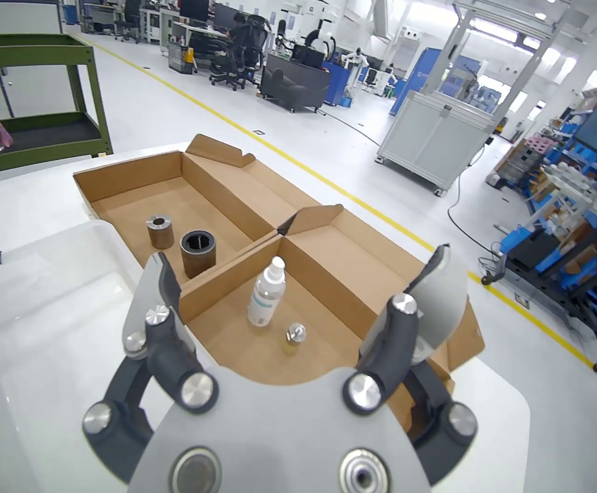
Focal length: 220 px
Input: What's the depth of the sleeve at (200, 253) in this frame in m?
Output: 0.3 m.
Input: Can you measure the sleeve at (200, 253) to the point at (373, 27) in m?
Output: 5.5 m.
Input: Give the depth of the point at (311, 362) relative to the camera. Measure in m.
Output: 0.3 m.
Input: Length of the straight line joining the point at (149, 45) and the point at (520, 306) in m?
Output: 7.1 m.
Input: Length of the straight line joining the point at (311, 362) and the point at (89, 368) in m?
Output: 0.3 m.
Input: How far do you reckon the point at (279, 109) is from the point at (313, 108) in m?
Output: 0.9 m.
